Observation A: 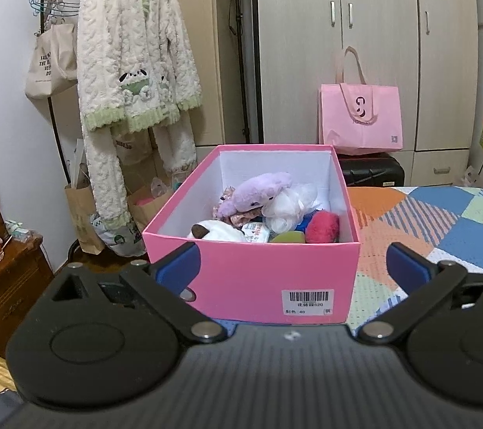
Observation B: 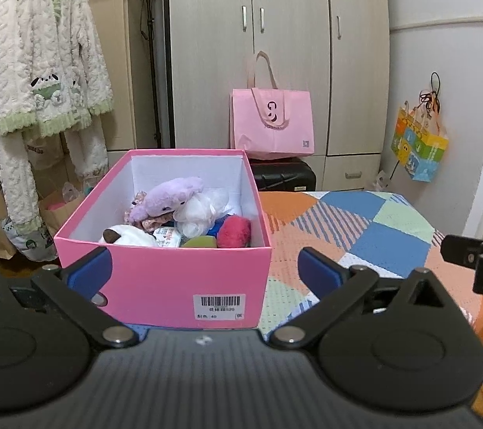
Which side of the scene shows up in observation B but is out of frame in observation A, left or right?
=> Right
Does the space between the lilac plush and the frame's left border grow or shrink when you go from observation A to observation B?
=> Shrink
